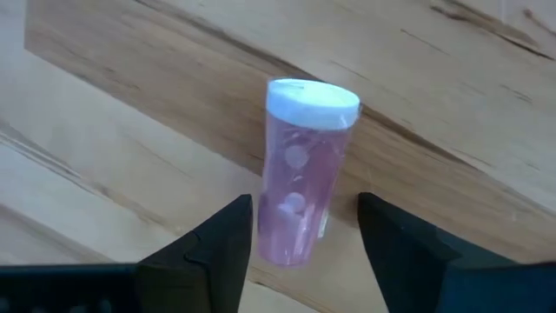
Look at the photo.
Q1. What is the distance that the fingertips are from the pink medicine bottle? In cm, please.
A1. Roughly 2.2 cm

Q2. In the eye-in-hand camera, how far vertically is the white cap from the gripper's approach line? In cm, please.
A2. Up: 4.3 cm

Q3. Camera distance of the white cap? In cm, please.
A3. Roughly 8.2 cm

